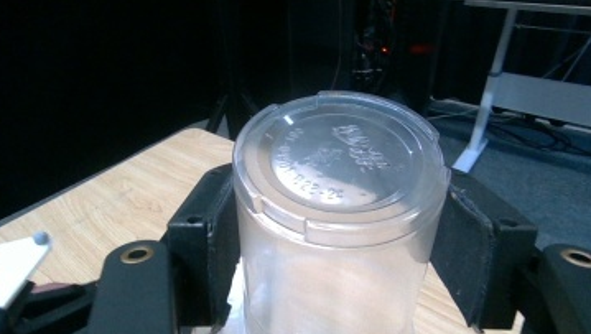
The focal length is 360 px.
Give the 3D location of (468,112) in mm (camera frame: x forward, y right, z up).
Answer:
(1993, 966, 303)

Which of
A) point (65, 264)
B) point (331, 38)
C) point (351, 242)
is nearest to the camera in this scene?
point (351, 242)

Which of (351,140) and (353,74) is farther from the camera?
(353,74)

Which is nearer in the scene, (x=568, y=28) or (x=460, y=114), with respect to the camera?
(x=568, y=28)

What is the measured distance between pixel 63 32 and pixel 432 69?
1369 millimetres

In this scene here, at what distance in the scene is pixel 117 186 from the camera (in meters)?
0.550

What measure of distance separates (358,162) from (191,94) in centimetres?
153.7

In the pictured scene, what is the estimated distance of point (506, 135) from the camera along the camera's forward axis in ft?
5.956

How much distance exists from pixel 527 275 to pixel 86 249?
49.3 cm

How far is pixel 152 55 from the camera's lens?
1289mm

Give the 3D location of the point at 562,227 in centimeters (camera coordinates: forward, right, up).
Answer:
(127.8, 96.8, -22.1)

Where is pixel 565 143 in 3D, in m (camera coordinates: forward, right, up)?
(1.722, 1.314, 0.112)

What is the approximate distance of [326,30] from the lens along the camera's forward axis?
145.6cm

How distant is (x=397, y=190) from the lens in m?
0.078

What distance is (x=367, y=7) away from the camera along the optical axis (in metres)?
1.831

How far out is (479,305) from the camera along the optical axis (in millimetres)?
74

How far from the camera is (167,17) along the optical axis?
126.3 centimetres

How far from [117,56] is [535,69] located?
1849 millimetres

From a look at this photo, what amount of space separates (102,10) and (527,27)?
1758 mm

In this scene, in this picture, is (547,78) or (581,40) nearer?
(581,40)

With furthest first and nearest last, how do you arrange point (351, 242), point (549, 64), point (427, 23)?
point (549, 64)
point (427, 23)
point (351, 242)

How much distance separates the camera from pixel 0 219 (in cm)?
115.2

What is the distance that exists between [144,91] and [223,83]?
1.178 ft
